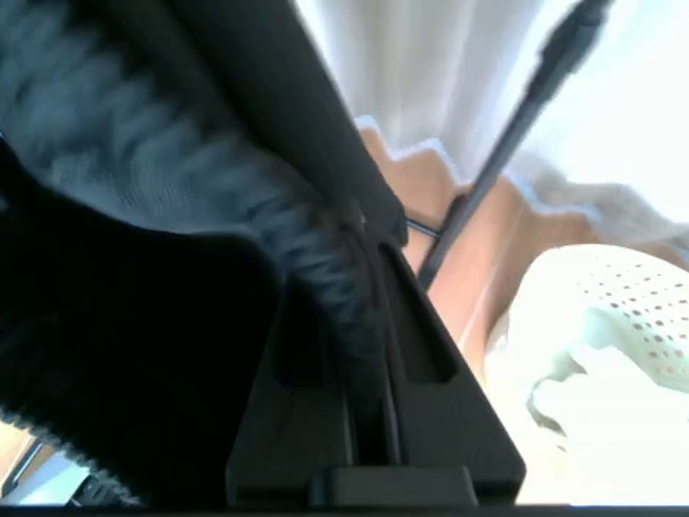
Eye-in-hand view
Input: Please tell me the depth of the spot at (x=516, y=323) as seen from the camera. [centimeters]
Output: 80.6 centimeters.
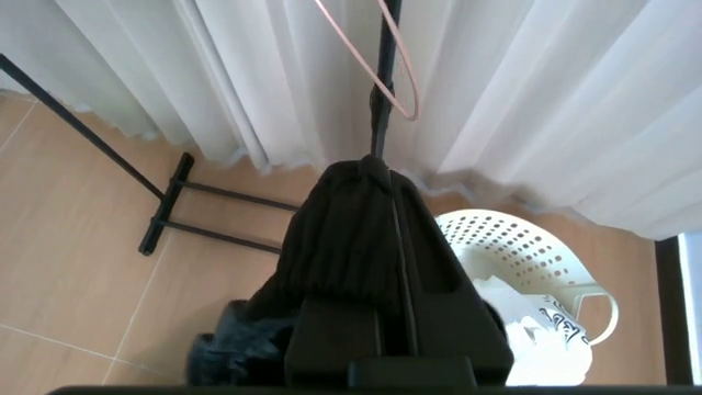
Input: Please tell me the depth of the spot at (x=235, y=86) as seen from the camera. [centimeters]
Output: 92.7 centimeters.
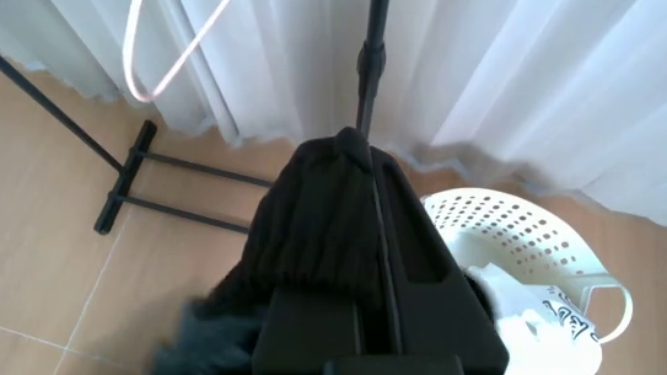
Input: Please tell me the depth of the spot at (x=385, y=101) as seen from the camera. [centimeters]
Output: 105.6 centimeters.
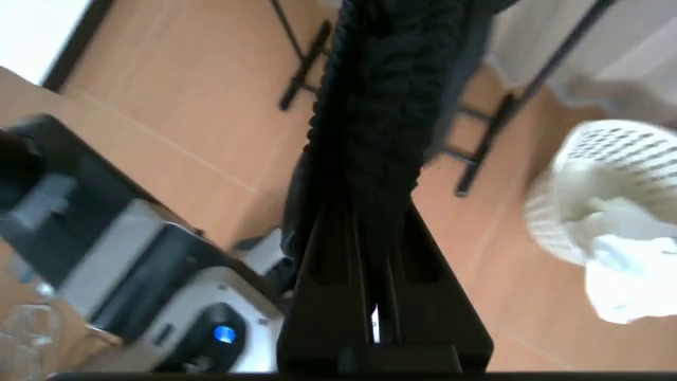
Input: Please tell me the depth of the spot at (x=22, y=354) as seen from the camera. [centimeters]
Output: 132.7 centimeters.
